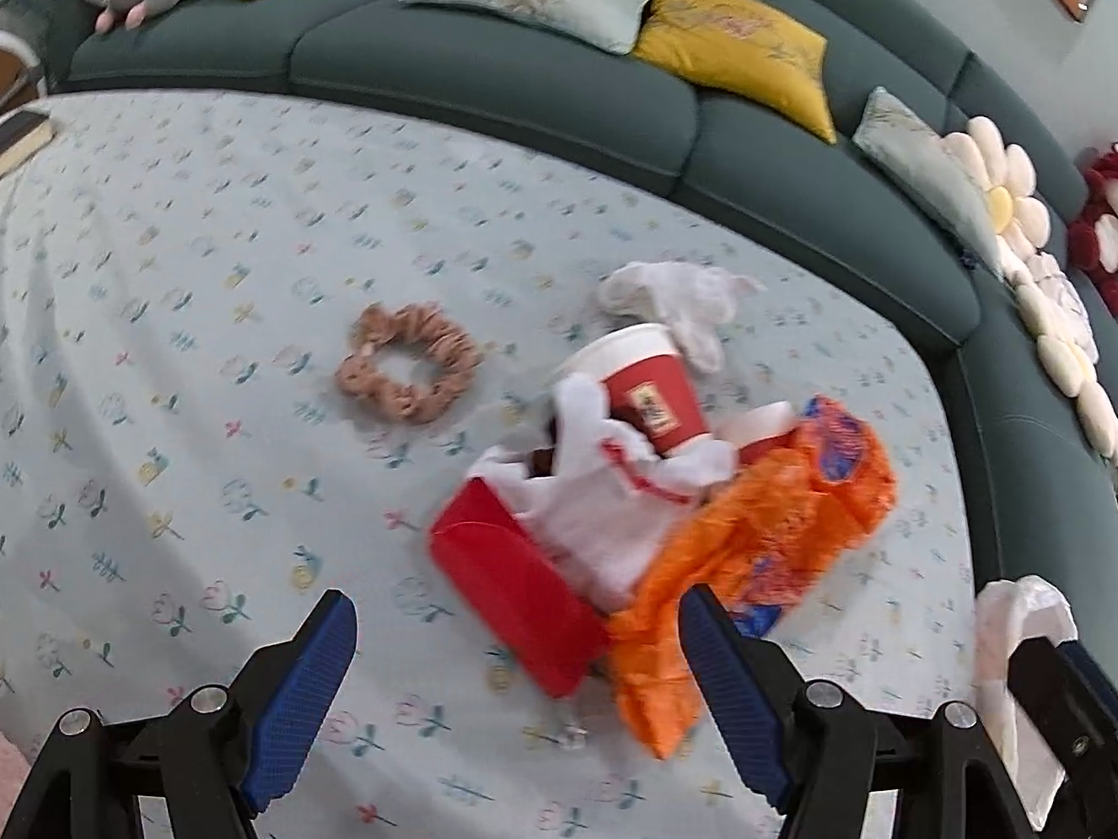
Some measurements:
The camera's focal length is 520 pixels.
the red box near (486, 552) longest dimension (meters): 0.09
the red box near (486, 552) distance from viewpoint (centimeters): 21
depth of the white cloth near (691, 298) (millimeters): 304
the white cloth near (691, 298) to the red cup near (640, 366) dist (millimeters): 82
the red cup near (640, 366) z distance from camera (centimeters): 26
